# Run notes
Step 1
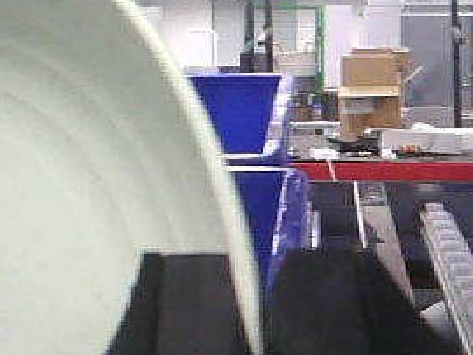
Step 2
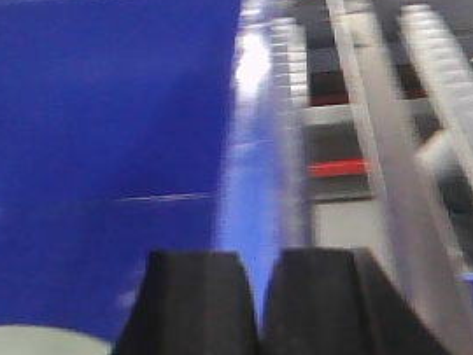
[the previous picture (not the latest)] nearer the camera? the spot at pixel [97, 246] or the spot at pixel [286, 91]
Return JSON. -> {"answer": "spot at pixel [97, 246]"}
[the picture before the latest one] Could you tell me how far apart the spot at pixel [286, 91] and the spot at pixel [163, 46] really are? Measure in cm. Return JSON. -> {"answer_cm": 89.9}
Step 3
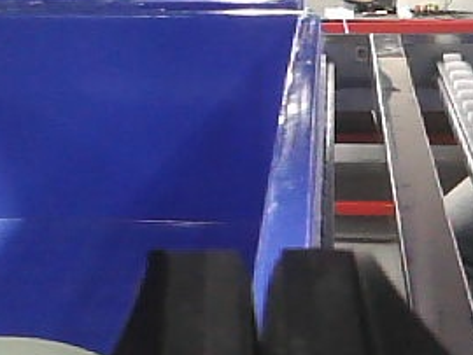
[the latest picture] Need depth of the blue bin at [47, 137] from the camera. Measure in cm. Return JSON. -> {"answer_cm": 66.7}
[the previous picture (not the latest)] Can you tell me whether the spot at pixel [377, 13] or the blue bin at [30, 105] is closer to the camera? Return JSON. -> {"answer": "blue bin at [30, 105]"}
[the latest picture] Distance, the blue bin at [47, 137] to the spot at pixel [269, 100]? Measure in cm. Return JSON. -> {"answer_cm": 17.2}
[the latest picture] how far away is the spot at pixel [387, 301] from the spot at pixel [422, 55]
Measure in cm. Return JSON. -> {"answer_cm": 105.1}
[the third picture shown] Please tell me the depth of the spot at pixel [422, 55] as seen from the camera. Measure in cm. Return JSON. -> {"answer_cm": 111.9}
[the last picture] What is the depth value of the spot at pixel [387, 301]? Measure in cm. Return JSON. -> {"answer_cm": 10.7}
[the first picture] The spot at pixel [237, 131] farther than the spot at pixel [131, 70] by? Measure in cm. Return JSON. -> {"answer_cm": 99.4}
